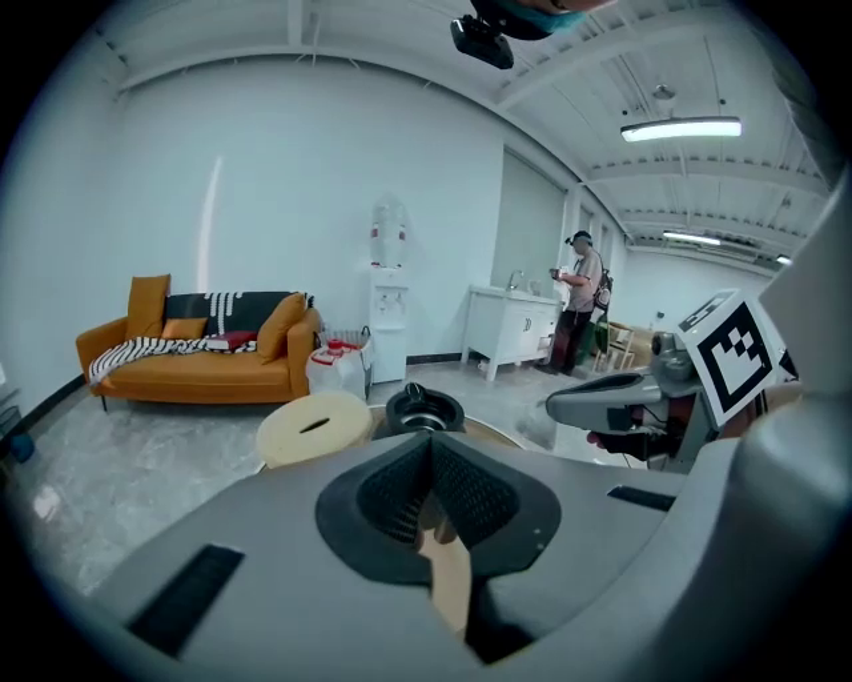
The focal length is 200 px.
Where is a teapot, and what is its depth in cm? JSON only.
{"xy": [424, 408], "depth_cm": 26.4}
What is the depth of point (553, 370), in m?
2.15
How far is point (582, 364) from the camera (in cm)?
242.6
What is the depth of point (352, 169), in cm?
122.8
